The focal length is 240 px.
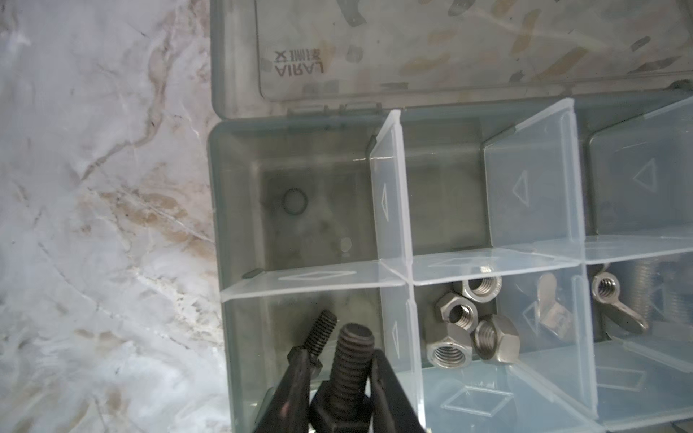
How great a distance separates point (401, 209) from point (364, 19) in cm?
12.9

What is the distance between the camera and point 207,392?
14.4cm

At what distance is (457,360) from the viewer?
0.434 ft

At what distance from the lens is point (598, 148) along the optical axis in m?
0.151

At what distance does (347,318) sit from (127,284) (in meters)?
0.130

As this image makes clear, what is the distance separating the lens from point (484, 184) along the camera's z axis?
151mm

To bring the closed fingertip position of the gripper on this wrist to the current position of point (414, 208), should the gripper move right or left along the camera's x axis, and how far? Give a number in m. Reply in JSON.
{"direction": "right", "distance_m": 0.044}

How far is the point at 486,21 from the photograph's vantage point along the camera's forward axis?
157mm

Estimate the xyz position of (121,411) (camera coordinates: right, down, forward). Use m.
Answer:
(-0.128, 0.102, 0.141)

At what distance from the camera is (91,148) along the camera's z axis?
0.462 feet

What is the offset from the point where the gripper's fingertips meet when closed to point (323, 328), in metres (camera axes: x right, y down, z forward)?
(-0.011, 0.003, 0.040)

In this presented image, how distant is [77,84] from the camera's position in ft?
0.462

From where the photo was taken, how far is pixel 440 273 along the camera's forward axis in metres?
0.102

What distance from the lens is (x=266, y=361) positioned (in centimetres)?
14.0

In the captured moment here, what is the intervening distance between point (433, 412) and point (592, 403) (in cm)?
6.2

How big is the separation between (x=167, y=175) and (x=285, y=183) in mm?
70

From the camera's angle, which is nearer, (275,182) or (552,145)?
(552,145)

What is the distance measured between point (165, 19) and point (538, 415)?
0.273 m

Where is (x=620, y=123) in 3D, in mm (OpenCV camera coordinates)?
(159, -54, 138)

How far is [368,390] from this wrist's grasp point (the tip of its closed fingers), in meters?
0.014

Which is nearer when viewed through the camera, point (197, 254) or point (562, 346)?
point (562, 346)

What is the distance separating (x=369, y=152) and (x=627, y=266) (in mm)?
163

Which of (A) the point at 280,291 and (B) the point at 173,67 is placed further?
(B) the point at 173,67

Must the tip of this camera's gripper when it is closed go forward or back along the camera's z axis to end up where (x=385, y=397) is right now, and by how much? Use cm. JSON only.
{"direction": "back", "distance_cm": 2.6}

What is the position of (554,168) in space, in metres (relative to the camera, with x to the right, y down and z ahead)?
(0.093, -0.023, 0.106)
